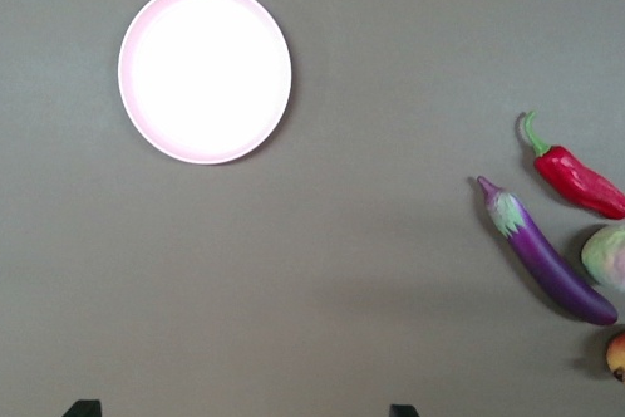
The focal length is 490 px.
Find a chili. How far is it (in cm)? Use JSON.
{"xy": [575, 181], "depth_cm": 55.5}
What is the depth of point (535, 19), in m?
0.56
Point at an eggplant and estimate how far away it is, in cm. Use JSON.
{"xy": [555, 275], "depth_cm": 57.7}
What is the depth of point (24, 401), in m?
0.67
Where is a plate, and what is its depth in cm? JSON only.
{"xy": [203, 55], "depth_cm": 56.5}
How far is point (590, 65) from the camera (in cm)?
56.3
